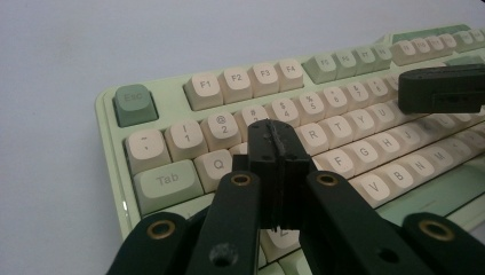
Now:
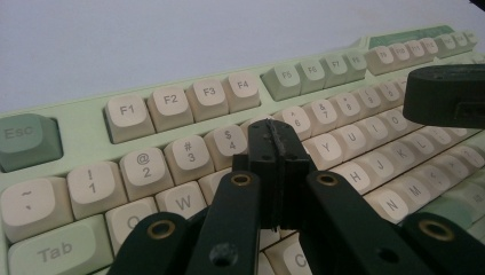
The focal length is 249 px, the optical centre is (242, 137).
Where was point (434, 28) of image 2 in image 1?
[452, 26]
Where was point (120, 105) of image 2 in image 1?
[200, 81]
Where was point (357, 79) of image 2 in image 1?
[383, 68]
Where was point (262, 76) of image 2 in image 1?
[303, 64]
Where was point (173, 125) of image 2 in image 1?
[237, 98]
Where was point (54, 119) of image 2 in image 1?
[150, 93]
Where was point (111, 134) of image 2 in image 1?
[191, 104]
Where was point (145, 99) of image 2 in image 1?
[218, 77]
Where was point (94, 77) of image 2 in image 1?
[160, 68]
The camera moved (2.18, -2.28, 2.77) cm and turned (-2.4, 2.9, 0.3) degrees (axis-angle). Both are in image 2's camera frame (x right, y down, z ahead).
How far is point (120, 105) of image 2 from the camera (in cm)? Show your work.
Same point in image 1: (200, 81)
Lens distortion: small
Corrected for the turn = (200, 81) rotated by (2.4, -2.9, -0.3) degrees = (186, 70)
Parallax in x = 186 - 120 = 66 px
Pixels from centre = 186 - 242 = -56 px
Depth = (focal length · move right - pixels from centre · move ahead) / parallax = (249 · 2.18 - (-56) · 2.77) / 66 = (542.82 - (-155.12)) / 66 = 697.94 / 66 = 10.6 cm
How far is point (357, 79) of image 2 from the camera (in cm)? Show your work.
Same point in image 1: (383, 68)
Lens distortion: small
Corrected for the turn = (383, 68) rotated by (2.4, -2.9, -0.3) degrees = (368, 58)
Parallax in y = 58 - 79 = -21 px
Pixels from centre = 58 - 137 = -79 px
Depth = (focal length · move down - pixels from centre · move ahead) / parallax = (249 · (-2.28) - (-79) · 2.77) / (-21) = (-567.72 - (-218.83)) / (-21) = -348.89 / (-21) = 16.6 cm
